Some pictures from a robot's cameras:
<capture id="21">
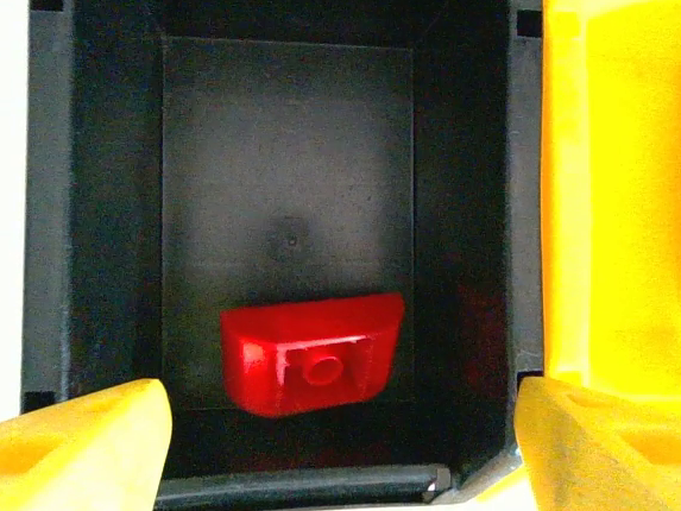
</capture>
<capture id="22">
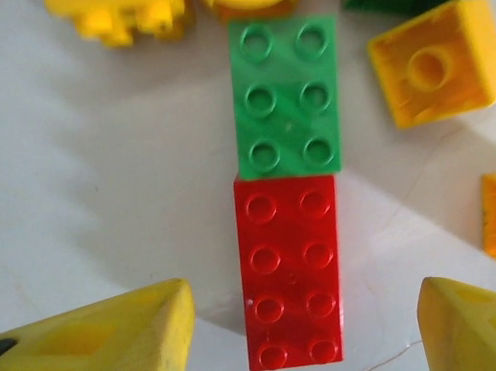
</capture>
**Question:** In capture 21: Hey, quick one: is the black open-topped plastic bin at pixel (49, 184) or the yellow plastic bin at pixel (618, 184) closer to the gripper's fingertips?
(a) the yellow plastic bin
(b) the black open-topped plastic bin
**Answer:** b

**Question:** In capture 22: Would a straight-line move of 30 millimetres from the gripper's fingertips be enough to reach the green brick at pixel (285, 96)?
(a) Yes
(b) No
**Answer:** b

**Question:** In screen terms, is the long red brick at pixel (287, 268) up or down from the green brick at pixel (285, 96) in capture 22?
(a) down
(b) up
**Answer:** a

